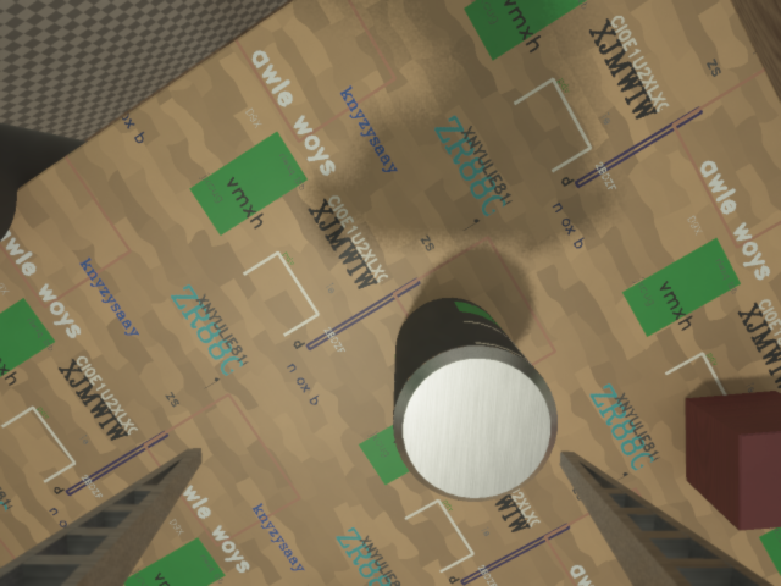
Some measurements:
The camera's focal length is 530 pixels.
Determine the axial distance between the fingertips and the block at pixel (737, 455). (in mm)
121 mm
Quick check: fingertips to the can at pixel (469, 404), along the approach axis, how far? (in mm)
56 mm
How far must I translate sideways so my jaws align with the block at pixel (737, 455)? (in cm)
18.8 cm to the right
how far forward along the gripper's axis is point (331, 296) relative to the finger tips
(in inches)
7.1 in
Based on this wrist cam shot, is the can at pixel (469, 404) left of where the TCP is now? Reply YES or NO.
NO
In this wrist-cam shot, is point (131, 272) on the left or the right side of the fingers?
left
